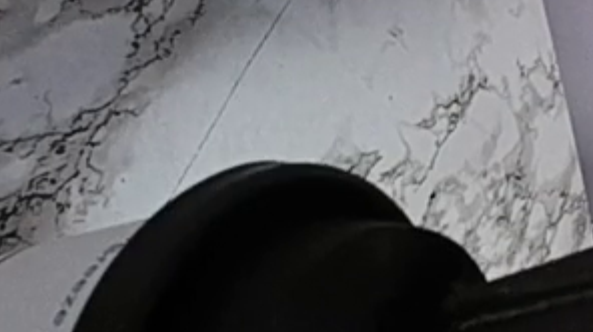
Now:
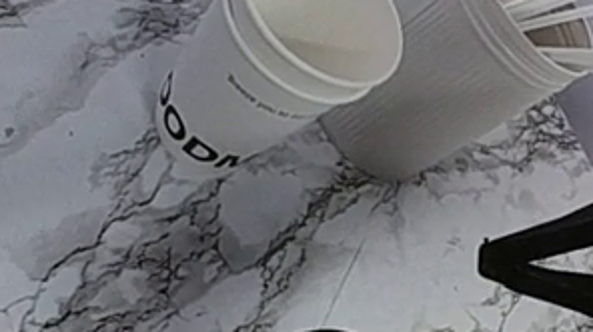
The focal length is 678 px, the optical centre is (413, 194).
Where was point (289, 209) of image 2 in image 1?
out of view
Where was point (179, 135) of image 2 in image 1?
out of view
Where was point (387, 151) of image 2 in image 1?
out of view
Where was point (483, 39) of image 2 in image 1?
out of view
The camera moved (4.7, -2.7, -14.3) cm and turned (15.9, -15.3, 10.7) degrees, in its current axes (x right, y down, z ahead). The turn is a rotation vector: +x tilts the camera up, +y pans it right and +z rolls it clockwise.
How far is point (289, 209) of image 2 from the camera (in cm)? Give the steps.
Match in image 1: out of view, so can't triangulate
Depth: about 39.6 cm
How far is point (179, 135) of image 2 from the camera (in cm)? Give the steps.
Match in image 1: out of view, so can't triangulate
Depth: about 33.6 cm
